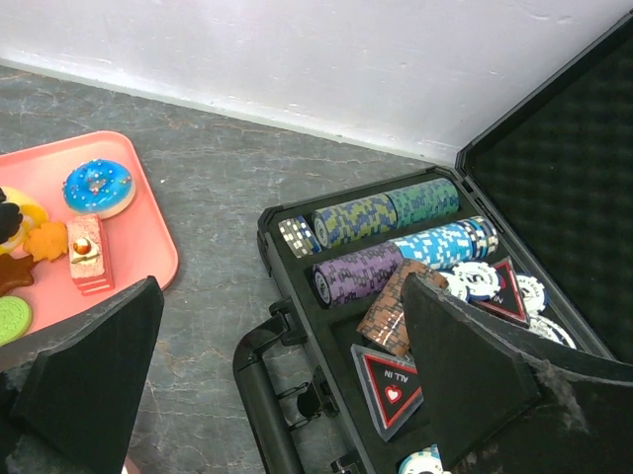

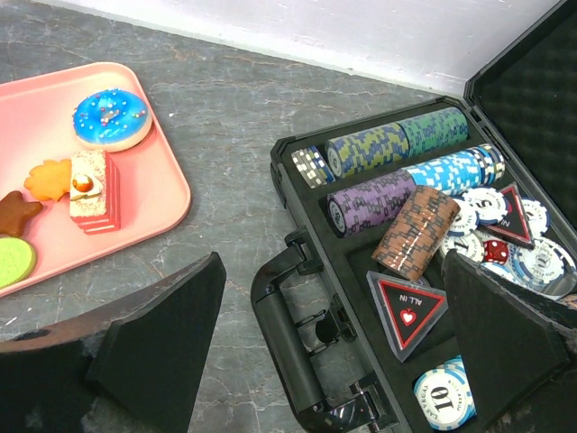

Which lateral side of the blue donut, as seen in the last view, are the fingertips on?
Right

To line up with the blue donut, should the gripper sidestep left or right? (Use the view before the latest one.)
Left

